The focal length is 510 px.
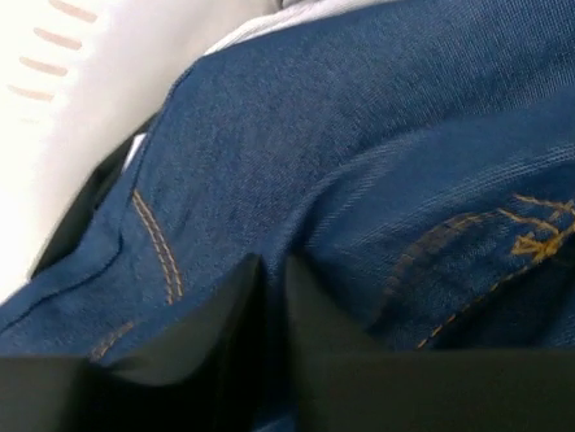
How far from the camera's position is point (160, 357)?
0.250 ft

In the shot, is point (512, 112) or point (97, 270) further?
point (97, 270)

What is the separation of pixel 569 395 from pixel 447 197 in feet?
0.271

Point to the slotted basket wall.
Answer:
(69,25)

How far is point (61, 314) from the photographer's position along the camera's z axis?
0.606 feet

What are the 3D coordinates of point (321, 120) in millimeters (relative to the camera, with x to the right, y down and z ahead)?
(9, -26, 139)

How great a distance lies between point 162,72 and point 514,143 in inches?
5.07

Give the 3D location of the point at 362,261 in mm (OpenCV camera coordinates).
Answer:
(18, 11, 120)

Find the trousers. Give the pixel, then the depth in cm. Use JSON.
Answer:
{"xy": [392, 153], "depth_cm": 12.7}

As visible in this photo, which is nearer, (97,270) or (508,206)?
(508,206)

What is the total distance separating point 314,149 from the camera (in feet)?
0.457

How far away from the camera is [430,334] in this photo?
0.395 feet

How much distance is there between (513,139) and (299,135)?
5.5cm

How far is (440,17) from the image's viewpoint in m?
0.132

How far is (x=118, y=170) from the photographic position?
20.4cm

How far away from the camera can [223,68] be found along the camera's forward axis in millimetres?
155

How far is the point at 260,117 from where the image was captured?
0.479 feet

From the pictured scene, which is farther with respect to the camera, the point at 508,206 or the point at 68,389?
the point at 508,206

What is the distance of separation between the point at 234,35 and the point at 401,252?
0.110 metres
